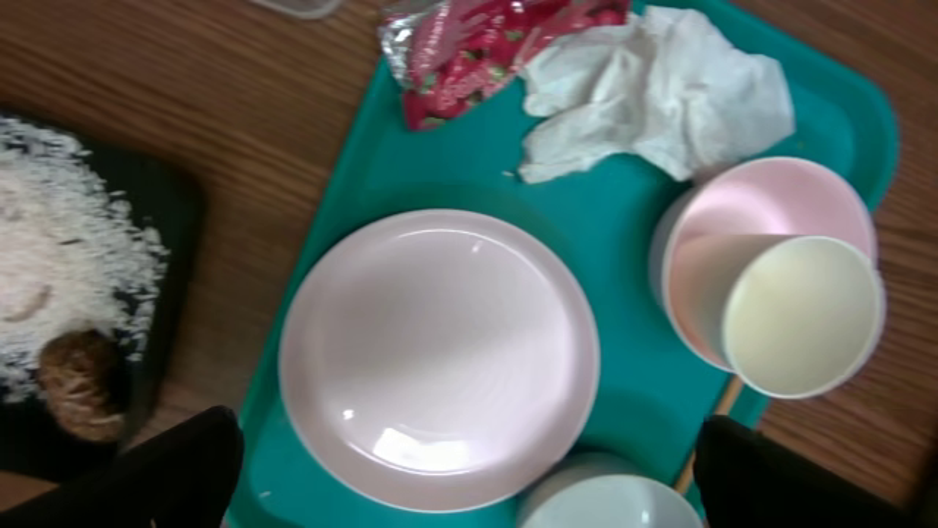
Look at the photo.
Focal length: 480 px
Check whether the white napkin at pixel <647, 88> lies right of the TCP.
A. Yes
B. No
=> A.
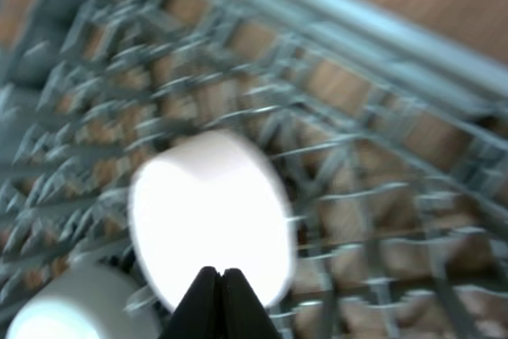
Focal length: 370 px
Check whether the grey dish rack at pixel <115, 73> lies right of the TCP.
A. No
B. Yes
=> A.
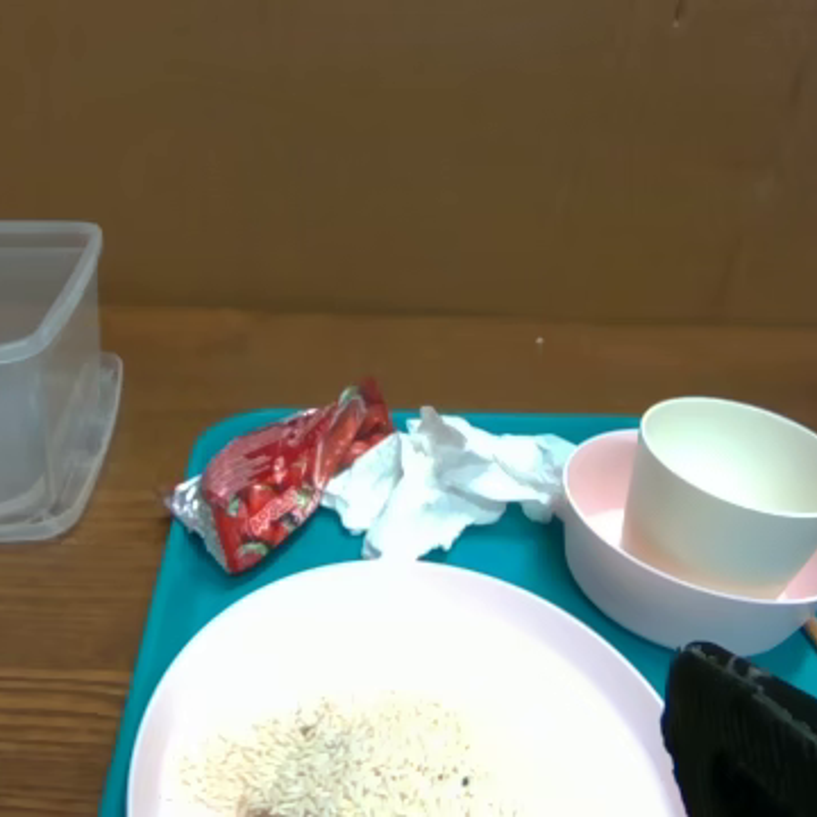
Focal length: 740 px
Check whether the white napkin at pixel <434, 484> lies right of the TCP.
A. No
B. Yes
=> B.
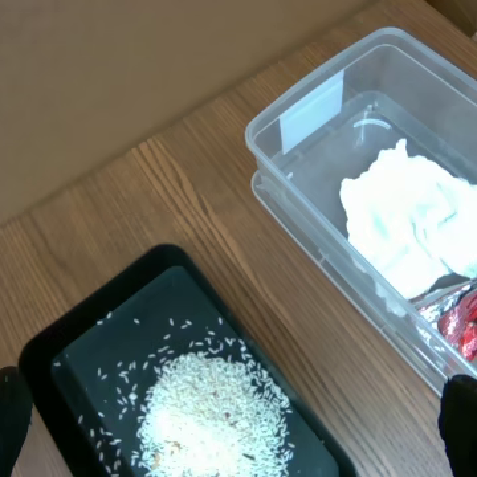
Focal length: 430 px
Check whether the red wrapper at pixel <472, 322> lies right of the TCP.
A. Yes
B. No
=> A.
